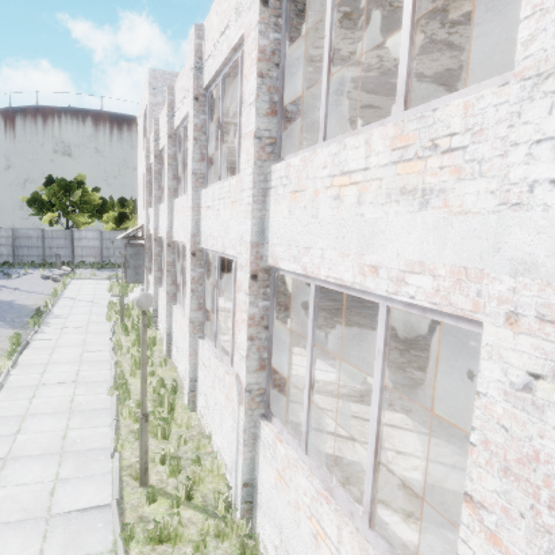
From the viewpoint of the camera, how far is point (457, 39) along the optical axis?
7944 mm

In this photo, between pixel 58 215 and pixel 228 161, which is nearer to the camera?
pixel 228 161

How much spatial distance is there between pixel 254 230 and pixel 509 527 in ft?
14.4

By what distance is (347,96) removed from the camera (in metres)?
11.2

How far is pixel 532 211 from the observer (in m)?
2.10

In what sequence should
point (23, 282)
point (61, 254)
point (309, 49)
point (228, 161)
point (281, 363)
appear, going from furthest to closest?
point (61, 254)
point (23, 282)
point (228, 161)
point (309, 49)
point (281, 363)

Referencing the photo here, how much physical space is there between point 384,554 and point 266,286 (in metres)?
3.43

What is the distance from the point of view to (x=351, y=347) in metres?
12.9

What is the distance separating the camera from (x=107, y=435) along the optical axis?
900cm

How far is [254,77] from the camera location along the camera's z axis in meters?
5.74

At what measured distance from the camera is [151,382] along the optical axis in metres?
11.4

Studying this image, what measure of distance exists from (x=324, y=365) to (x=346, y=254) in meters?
7.50

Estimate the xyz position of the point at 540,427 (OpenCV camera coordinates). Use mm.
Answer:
(1166, 675, 2046)

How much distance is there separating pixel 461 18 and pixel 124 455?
31.7 ft

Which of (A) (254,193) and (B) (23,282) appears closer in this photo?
(A) (254,193)

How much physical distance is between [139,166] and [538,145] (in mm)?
29685

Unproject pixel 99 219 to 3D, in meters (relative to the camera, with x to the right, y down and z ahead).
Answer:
(-20.80, -6.70, 48.48)

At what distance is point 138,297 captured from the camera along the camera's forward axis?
686 cm

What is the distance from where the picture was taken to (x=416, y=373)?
1087 cm

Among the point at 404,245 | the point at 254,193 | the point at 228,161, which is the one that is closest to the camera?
the point at 404,245

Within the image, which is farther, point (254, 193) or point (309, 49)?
point (309, 49)

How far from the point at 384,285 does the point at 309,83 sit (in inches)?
318

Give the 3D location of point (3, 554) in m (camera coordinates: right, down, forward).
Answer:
(-3.80, 3.84, 5.52)
